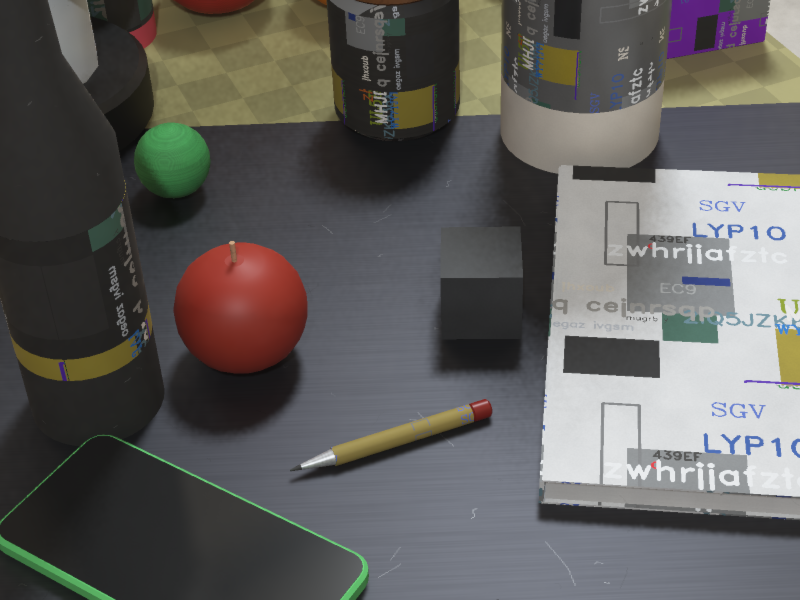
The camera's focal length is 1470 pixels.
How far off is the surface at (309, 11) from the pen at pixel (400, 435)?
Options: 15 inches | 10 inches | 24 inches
15 inches
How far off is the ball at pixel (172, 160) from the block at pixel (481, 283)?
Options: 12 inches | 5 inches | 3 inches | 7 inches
7 inches
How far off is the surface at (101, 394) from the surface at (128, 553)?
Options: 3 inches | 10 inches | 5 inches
3 inches
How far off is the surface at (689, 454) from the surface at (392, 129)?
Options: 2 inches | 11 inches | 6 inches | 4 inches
11 inches
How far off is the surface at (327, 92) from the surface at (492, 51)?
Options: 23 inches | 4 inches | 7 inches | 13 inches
4 inches
